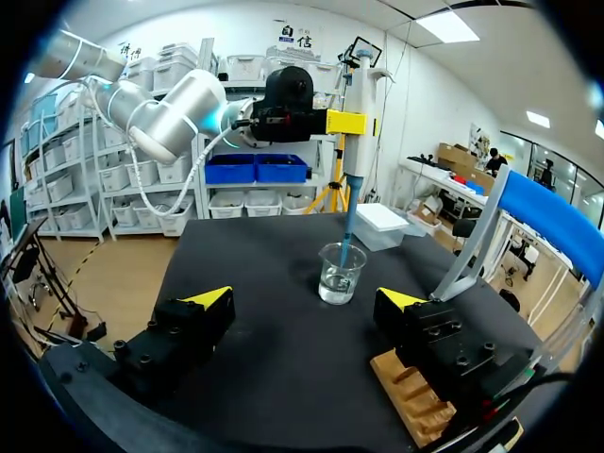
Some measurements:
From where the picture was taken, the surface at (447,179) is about 162 centimetres away.
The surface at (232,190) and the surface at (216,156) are 40 centimetres apart.
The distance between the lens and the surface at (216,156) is 182 centimetres.
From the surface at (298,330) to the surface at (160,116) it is 39 centimetres.
